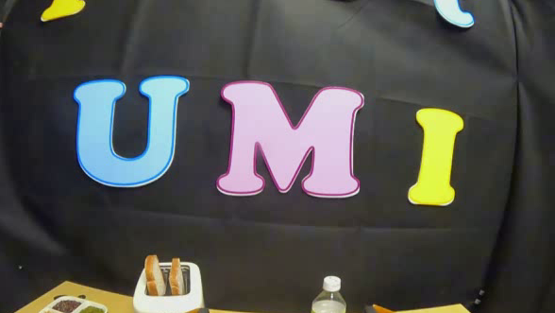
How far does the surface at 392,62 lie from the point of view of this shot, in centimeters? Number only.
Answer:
76.3
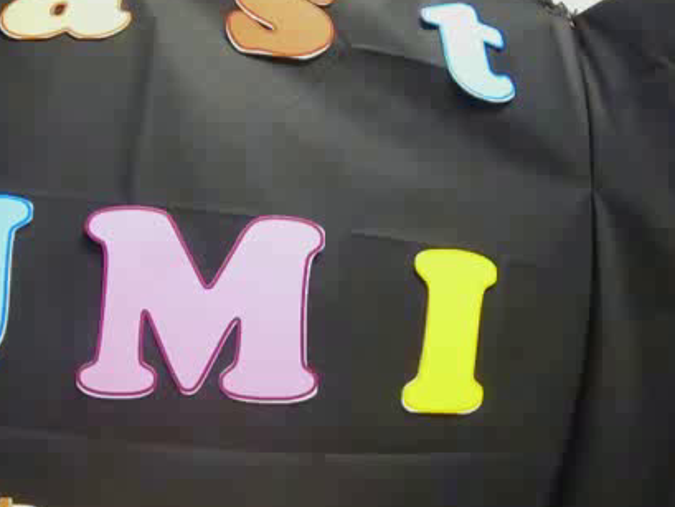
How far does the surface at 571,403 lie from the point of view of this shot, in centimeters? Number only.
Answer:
95.9
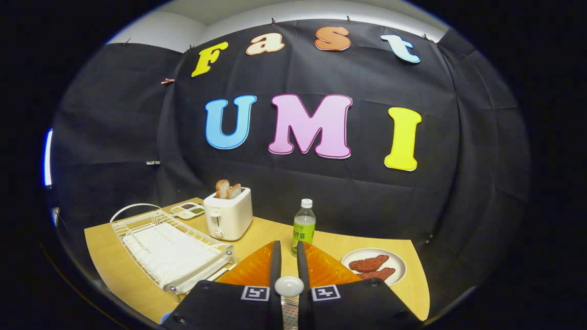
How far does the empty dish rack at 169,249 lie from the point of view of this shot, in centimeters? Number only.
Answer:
35.5
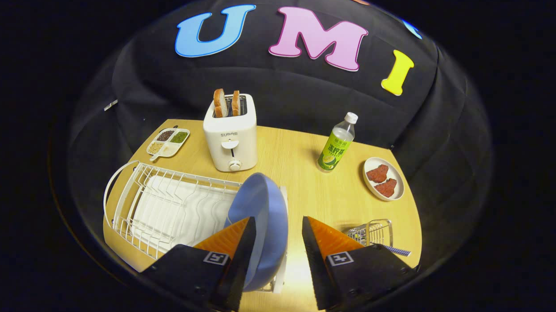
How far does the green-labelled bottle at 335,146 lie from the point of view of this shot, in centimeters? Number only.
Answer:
35.4
